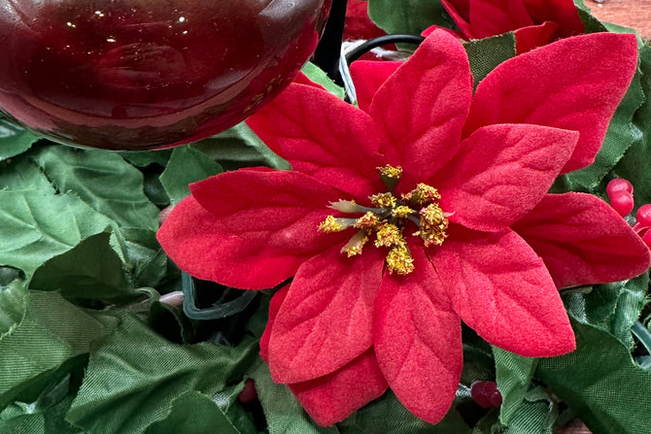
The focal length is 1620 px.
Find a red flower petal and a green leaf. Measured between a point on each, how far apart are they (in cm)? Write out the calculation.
Red flower petal: at (247, 226), depth ≈ 36.3 cm
Green leaf: at (149, 378), depth ≈ 38.6 cm
Difference across the image ≈ 4.5 cm
Depth difference = 38.6 - 36.3 = 2.3 cm
Straight-line distance = sqrt(difference across the image^2 + depth difference^2) = sqrt(4.5^2 + 2.3^2) = 5.1 cm
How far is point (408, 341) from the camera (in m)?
0.353
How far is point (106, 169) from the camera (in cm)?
46.3
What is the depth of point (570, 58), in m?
0.351
